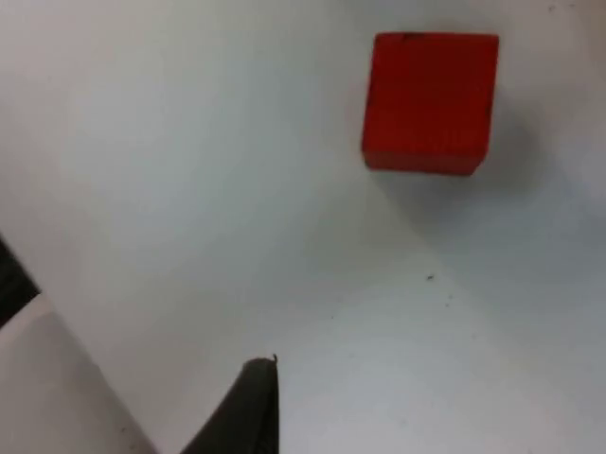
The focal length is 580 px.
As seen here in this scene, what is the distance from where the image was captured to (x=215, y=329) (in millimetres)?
279

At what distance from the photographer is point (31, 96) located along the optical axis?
29.6cm

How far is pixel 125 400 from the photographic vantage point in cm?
28.4

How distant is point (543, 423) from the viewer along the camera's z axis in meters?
0.258

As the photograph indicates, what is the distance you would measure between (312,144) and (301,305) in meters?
0.077

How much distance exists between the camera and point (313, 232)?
274mm

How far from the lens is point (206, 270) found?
281 mm

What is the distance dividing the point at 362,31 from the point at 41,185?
17.6 cm

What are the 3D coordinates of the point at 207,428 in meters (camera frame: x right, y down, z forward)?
(-0.015, 0.029, 0.090)

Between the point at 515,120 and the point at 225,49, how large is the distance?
0.141m

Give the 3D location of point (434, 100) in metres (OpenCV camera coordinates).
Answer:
(0.050, -0.054, 0.217)

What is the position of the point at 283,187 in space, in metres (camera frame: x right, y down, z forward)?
(-0.009, -0.027, 0.277)

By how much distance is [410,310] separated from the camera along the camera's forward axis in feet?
0.877

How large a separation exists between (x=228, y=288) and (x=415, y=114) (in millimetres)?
122

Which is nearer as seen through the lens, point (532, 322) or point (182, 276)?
point (532, 322)

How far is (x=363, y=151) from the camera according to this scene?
226mm

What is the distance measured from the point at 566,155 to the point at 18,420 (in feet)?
1.000

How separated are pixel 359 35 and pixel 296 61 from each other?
0.104 feet

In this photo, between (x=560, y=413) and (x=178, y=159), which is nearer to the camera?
(x=560, y=413)

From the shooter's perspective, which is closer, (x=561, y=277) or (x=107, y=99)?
(x=561, y=277)

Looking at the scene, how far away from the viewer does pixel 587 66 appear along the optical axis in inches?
10.25
